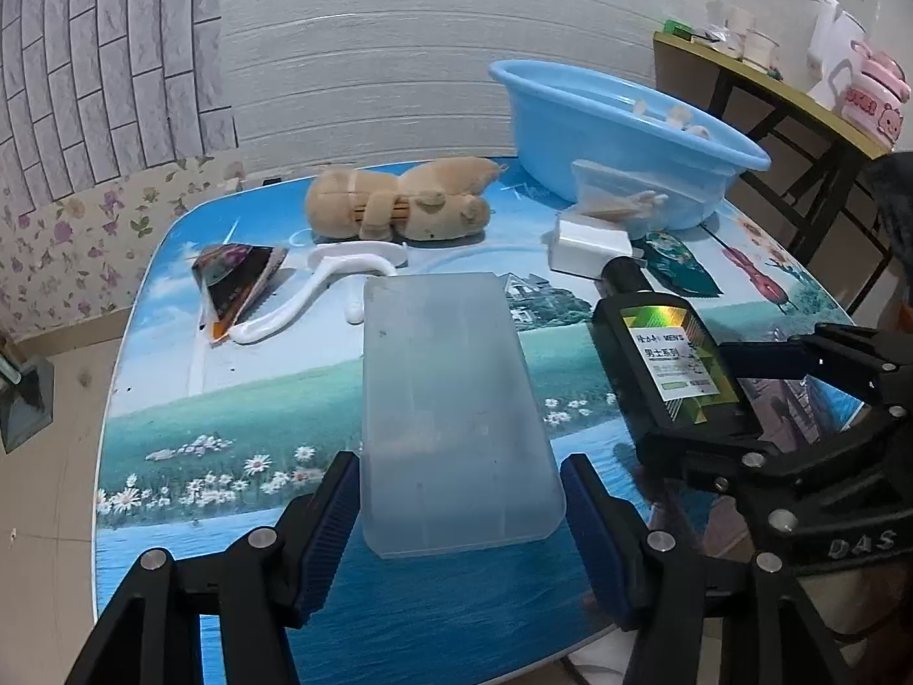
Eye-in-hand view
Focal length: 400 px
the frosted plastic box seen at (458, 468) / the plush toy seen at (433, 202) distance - 15.0 centimeters
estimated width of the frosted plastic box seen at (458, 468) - 5.5 centimeters
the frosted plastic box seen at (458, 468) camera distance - 10.9 centimeters
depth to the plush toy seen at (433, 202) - 20.5 centimeters
